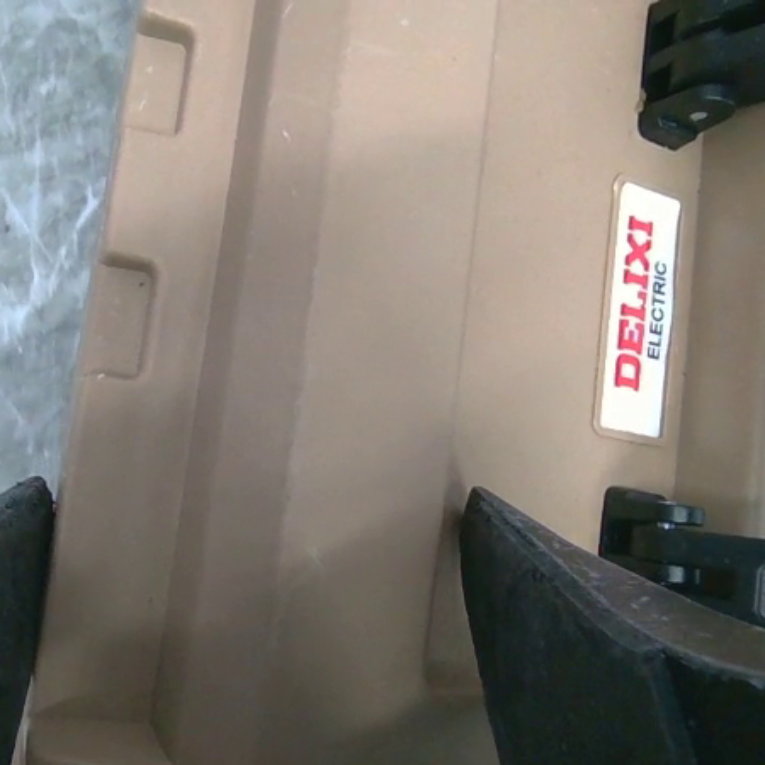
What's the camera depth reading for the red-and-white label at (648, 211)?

about 19.3 cm

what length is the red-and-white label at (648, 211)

about 6.5 cm

